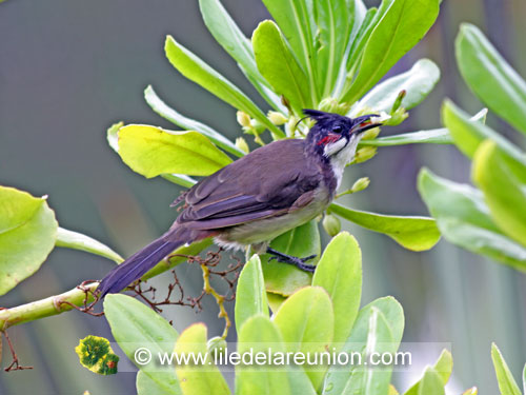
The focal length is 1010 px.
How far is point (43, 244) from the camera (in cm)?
37.0
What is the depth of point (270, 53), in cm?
47.7
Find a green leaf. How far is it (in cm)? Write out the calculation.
Position in the image: (422, 135)
Edge pixels: (359, 145), (485, 120)
Span in pixels = √((485 - 359)² + (145 - 120)²) = 128 px
True span ≈ 6.3 cm
Depth = focal length · true span / span in pixels = 1010 · 6.3 / 128 = 49.7 cm
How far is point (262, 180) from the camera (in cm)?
65.0
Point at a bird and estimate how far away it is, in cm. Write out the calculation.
Position in the image: (258, 197)
Edge pixels: (96, 292), (380, 123)
Span in pixels = √((380 - 96)² + (292 - 123)²) = 330 px
True span ≈ 20.9 cm
Depth = focal length · true span / span in pixels = 1010 · 20.9 / 330 = 64.0 cm
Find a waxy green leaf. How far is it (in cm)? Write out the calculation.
Position in the image: (214, 82)
Edge pixels: (164, 45), (284, 136)
Span in pixels = √((284 - 164)² + (136 - 45)²) = 151 px
True span ≈ 7.5 cm
Depth = focal length · true span / span in pixels = 1010 · 7.5 / 151 = 50.2 cm
